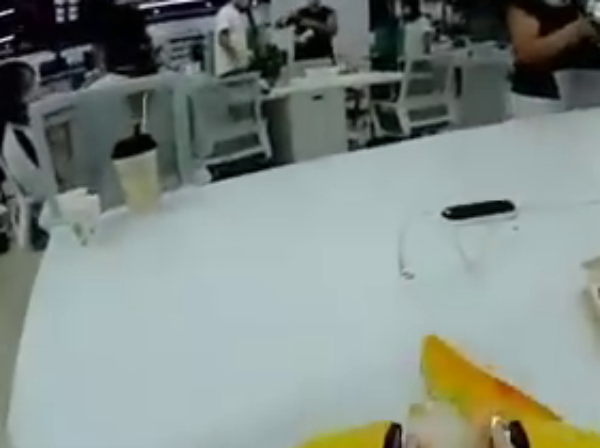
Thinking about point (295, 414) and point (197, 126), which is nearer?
point (295, 414)

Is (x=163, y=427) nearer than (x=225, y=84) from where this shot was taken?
Yes

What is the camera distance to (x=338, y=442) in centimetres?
9.7

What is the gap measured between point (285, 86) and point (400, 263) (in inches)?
106.03

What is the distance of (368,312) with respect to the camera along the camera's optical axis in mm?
468

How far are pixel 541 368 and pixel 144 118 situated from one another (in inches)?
43.14

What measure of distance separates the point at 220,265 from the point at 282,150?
7.968ft

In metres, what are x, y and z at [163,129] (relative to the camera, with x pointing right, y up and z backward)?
(-0.394, 0.252, -1.210)

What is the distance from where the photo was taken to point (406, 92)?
9.681 feet

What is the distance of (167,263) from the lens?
25.65 inches

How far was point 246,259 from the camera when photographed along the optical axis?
0.629 meters

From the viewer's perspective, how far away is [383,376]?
372mm

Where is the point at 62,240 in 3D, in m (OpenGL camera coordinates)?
(-0.484, -0.034, -0.817)

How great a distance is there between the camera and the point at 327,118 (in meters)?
2.915

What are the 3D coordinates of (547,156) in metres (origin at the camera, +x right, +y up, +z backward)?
(0.553, 0.155, -0.902)

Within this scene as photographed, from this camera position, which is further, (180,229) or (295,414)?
(180,229)

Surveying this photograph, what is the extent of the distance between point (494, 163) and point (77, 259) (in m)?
0.846

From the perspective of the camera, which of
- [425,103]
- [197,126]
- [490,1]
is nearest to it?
[197,126]

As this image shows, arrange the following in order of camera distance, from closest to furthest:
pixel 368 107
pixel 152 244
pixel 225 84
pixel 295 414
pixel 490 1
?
pixel 295 414 → pixel 152 244 → pixel 225 84 → pixel 368 107 → pixel 490 1

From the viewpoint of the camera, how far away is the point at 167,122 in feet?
3.977

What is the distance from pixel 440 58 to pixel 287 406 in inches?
122.68

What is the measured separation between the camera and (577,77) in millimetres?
1440

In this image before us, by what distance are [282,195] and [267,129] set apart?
2.240 meters
